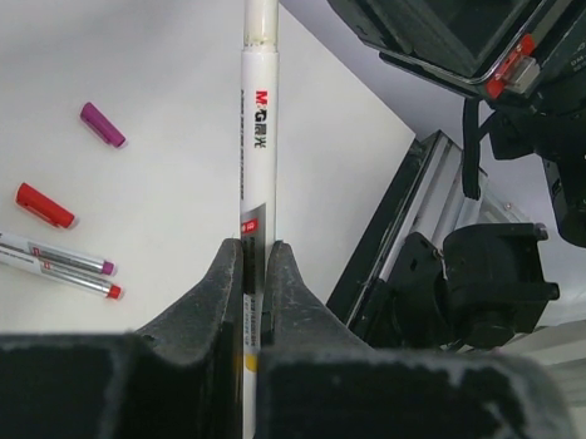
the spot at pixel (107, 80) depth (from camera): 41.6 centimeters
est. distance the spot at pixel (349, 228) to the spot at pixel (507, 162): 29.6 centimeters
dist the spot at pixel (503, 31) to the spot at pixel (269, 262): 9.2 centimeters
